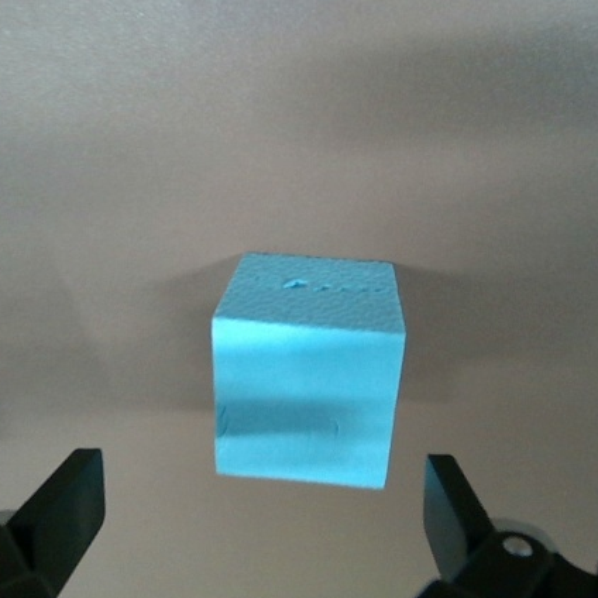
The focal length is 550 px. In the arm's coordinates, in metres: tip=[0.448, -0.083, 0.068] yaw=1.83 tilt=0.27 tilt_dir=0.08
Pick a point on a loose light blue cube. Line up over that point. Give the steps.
Loose light blue cube: pixel (309, 382)
Going straight down, the gripper lands at: (270, 442)
Error right in the picture ≈ 0.013 m
Error up in the picture ≈ 0.023 m
Picture right, in the arm's axes = (cos(yaw), sin(yaw)) = (cos(1.83), sin(1.83)) = (-0.256, 0.967)
Picture up, in the arm's axes = (-sin(yaw), cos(yaw)) = (-0.967, -0.256)
Move = error right × picture right + error up × picture up = 0.013 × (-0.256, 0.967) + 0.023 × (-0.967, -0.256) = (-0.026, 0.007) m
Goal = tip + move = (0.448, -0.083) + (-0.026, 0.007) = (0.422, -0.076) m
Distance to move = √((-0.026)² + 0.007²) = 0.027 m
Lined up before moving (within 0.02 m)? 0.027 ≥ 0.02, so no
